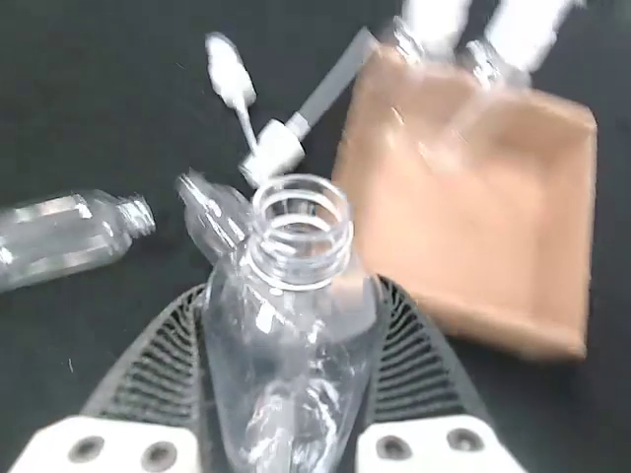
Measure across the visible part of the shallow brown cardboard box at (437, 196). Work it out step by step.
Real span: about 16.5 cm
Opposite edges: (335, 167), (590, 241)
Span in the image = sqrt((590 - 335)^2 + (241 - 167)^2) = 266 px
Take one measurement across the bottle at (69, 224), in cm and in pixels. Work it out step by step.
Real span: about 4.9 cm
Opposite edges: (62, 196), (80, 270)
Span in the image = sqrt((80 - 62)^2 + (270 - 196)^2) = 76 px
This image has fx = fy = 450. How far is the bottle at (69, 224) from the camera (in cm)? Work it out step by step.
Distance = focal length * real span / span in the image = 450 * 4.9 / 76 = 29.0 cm
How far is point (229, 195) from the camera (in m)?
0.287
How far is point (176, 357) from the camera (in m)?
0.098
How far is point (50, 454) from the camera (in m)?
0.071
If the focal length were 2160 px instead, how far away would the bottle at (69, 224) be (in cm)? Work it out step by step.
Distance = focal length * real span / span in the image = 2160 * 4.9 / 76 = 139.3 cm
